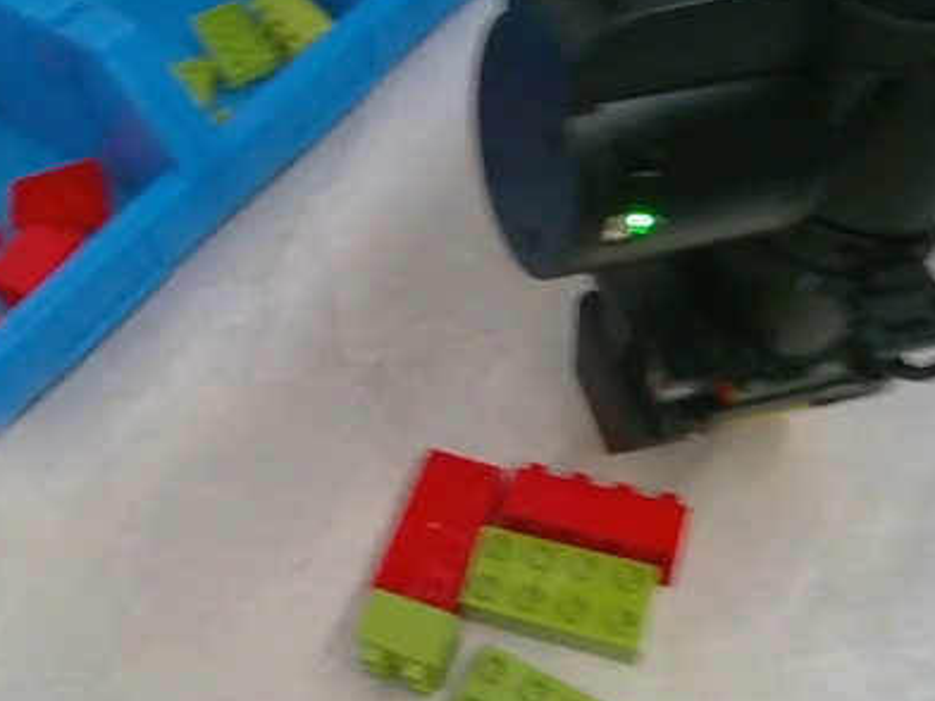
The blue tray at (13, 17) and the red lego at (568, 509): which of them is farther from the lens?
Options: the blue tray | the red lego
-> the blue tray
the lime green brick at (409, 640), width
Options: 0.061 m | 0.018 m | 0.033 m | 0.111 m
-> 0.033 m
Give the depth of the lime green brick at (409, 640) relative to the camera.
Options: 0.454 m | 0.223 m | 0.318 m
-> 0.318 m
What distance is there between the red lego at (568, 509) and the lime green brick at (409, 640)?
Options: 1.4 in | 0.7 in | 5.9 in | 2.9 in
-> 2.9 in
